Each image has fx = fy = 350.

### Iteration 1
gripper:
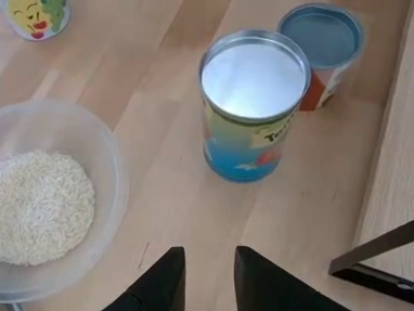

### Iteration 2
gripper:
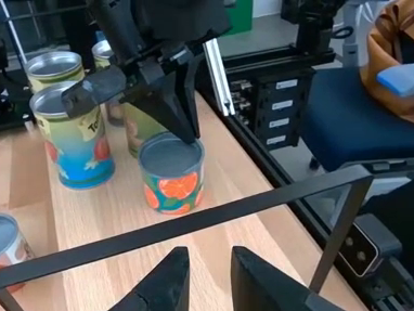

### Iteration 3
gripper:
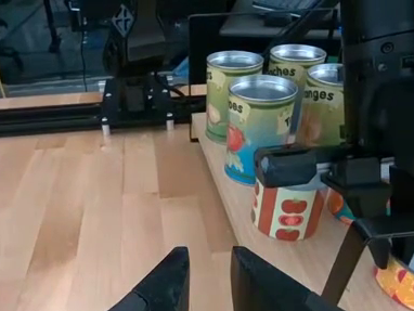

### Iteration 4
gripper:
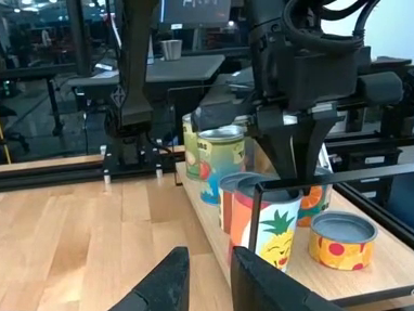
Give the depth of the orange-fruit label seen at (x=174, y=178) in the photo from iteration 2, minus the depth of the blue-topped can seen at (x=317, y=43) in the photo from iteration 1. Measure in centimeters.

4.9 centimeters

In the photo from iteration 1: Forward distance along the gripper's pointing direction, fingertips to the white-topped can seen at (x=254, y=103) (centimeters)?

Around 12.2 centimeters

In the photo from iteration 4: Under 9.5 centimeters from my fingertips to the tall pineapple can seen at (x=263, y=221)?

No

